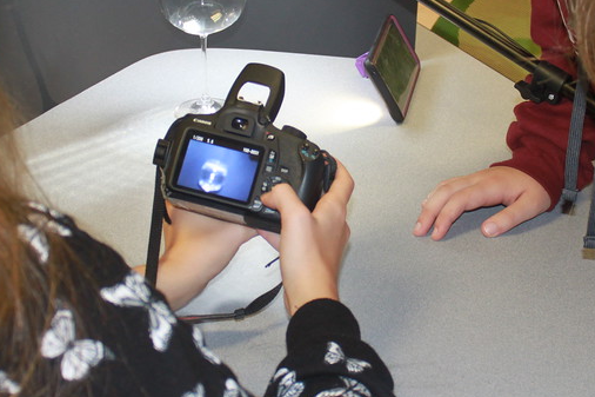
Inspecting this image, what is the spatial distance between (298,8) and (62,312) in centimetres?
92

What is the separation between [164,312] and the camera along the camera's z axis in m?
0.57

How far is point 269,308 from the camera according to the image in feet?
3.06

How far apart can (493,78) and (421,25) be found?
193 mm

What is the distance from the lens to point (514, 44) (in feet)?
3.13

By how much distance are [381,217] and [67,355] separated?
0.57 m

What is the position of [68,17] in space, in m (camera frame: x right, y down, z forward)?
(-0.29, -0.23, 1.29)

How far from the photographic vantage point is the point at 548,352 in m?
0.86

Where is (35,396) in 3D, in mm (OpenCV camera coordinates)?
(-128, 97, 514)

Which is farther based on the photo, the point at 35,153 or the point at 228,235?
the point at 35,153

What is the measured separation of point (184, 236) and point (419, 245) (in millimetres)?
232

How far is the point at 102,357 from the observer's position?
1.75 feet

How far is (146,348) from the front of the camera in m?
0.55

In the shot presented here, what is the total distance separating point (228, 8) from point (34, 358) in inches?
32.4

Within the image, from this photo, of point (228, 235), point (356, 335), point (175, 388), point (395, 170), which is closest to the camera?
point (175, 388)

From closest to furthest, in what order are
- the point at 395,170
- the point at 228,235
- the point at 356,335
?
the point at 356,335
the point at 228,235
the point at 395,170

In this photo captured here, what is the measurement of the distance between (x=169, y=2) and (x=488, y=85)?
425mm

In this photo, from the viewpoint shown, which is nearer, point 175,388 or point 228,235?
point 175,388

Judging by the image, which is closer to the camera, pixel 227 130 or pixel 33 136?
pixel 227 130

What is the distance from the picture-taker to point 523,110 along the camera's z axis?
1141mm

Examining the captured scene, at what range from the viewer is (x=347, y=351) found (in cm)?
74

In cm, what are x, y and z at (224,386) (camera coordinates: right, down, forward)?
(-4, 10, 58)

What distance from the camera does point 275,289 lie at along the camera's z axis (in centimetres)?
92
